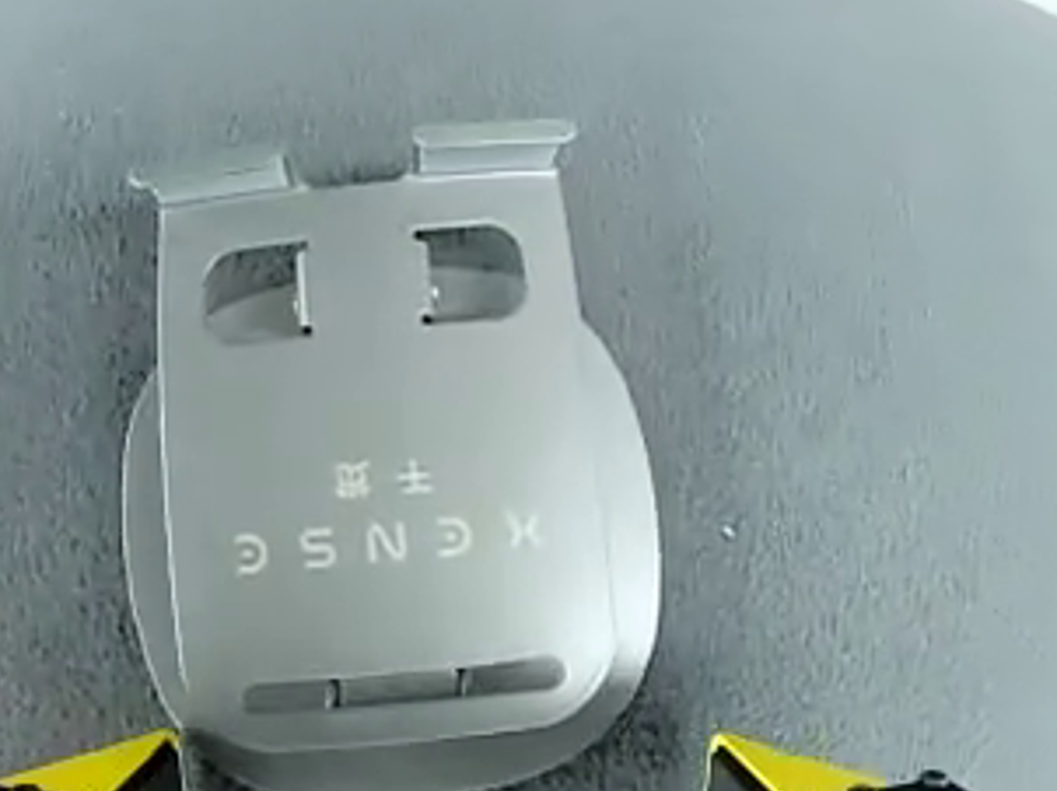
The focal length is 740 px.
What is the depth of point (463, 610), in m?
0.094
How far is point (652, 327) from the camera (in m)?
0.115
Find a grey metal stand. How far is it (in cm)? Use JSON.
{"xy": [386, 509], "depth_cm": 9.5}
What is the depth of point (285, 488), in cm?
9.5
